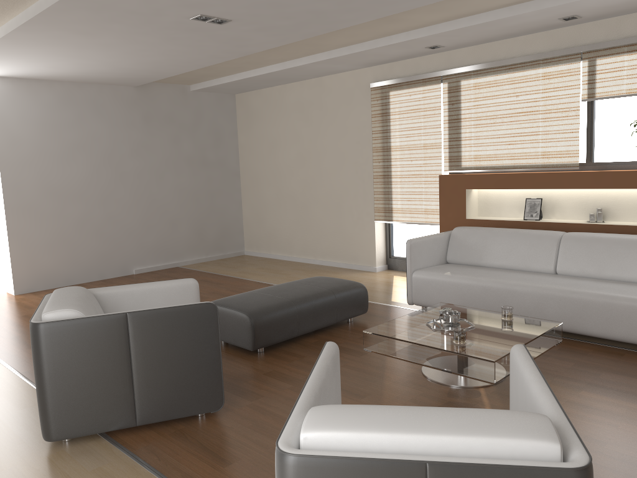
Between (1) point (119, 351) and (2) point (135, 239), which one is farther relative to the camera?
(2) point (135, 239)

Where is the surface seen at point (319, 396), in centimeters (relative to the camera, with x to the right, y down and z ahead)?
(0, 50, 174)

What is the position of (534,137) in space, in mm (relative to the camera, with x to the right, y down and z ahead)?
(2082, -982, 5329)

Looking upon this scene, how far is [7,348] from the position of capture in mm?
4448

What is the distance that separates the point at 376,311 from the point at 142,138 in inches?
169

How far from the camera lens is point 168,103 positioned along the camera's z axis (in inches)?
305

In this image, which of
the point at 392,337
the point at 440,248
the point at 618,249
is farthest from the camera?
the point at 440,248

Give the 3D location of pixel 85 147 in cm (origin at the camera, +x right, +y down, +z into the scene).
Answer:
(-294, -116, 697)

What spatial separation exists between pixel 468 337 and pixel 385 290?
2647mm

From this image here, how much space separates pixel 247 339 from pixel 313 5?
247cm

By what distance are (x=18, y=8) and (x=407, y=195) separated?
13.8 feet

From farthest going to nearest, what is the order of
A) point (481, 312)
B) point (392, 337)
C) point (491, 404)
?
point (481, 312) > point (392, 337) > point (491, 404)

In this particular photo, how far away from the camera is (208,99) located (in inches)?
323

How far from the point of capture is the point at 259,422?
9.71 ft

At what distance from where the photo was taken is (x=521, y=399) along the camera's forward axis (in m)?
1.85

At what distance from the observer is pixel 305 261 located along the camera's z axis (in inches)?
309

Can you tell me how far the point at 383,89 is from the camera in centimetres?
652

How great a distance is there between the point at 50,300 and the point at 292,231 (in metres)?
5.16

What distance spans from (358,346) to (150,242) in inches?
177

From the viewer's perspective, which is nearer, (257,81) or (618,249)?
(618,249)

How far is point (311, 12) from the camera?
4.20 m

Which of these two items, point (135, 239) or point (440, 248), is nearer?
point (440, 248)

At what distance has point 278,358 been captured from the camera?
12.9 ft
